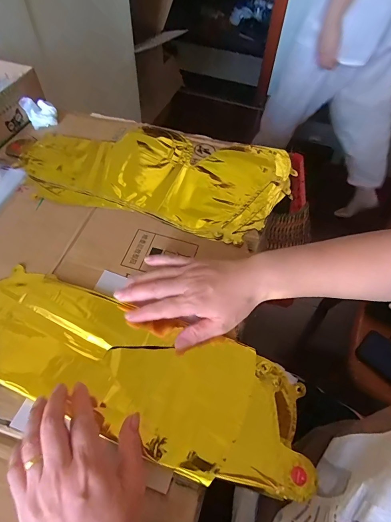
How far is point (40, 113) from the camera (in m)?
0.561
